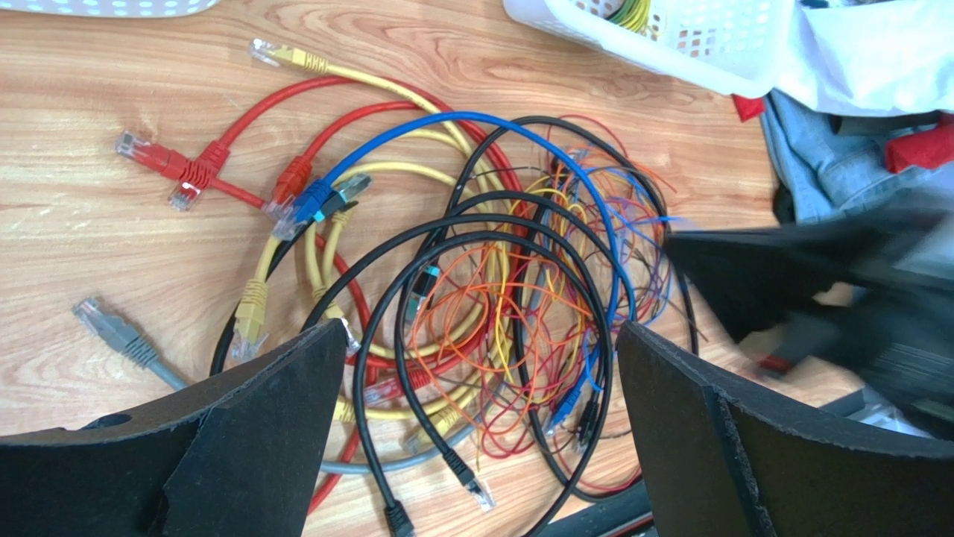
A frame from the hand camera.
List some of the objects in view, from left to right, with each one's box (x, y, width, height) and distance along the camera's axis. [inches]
- red ethernet cable: [116, 76, 405, 134], 10.0 in
- yellow ethernet cable: [230, 236, 50, 126], 9.8 in
- yellow ethernet cable: [249, 38, 255, 154], 11.4 in
- yellow ethernet cable: [303, 162, 178, 197], 11.4 in
- yellow ethernet cable: [306, 207, 47, 111], 11.8 in
- yellow ethernet cable: [306, 128, 208, 190], 14.3 in
- yellow ethernet cable: [402, 386, 79, 69], 12.7 in
- white plastic basket: [503, 0, 292, 98], 17.3 in
- blue ethernet cable: [546, 207, 126, 229], 14.6 in
- red cloth: [732, 94, 33, 28], 21.4 in
- blue denim fabric: [761, 90, 193, 133], 21.9 in
- white cloth: [777, 0, 177, 116], 18.6 in

